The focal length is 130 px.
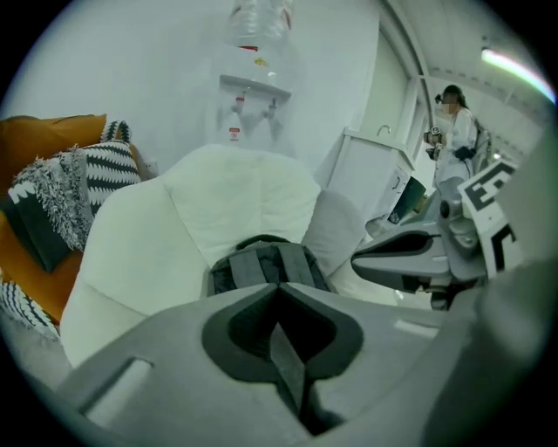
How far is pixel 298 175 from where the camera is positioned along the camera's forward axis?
0.40 m

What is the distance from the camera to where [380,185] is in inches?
32.74

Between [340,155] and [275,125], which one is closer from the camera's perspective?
[275,125]

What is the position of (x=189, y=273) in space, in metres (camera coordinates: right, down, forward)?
(-0.197, 0.114, 0.243)

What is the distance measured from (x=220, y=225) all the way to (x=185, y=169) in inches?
6.08

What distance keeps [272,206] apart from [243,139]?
267 millimetres

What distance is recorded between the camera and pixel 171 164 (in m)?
0.52

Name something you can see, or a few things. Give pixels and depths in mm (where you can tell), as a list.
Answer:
- orange cushion (43, 140)
- black-and-white striped throw (78, 175)
- white cabinet (366, 166): 881 mm
- white wall (132, 61)

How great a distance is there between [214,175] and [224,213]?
0.294ft

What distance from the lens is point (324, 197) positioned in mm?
448

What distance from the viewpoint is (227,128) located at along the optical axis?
355mm

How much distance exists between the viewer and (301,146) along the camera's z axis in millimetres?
852

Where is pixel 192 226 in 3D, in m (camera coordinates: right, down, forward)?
(-0.198, 0.012, 0.266)

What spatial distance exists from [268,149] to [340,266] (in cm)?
50.7

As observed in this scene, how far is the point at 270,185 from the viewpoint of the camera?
354 millimetres

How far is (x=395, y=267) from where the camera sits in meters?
0.09

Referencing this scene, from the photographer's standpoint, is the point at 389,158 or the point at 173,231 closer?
the point at 173,231

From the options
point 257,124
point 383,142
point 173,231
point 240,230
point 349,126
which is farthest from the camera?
point 349,126
